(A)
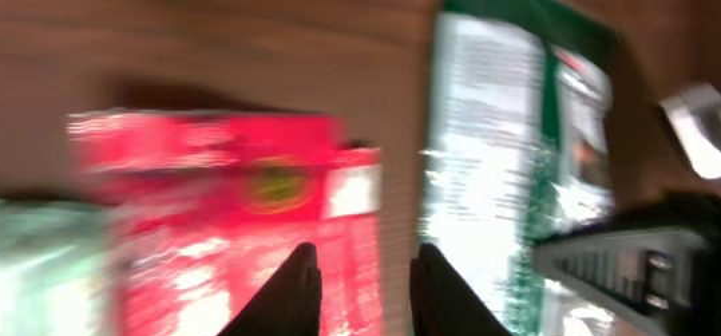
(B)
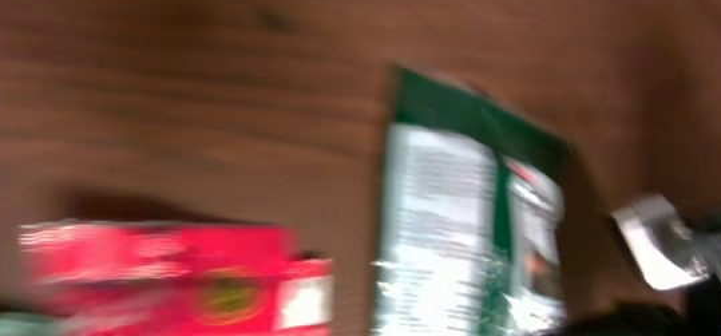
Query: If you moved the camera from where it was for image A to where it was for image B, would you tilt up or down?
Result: up
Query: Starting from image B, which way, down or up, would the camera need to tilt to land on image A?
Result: down
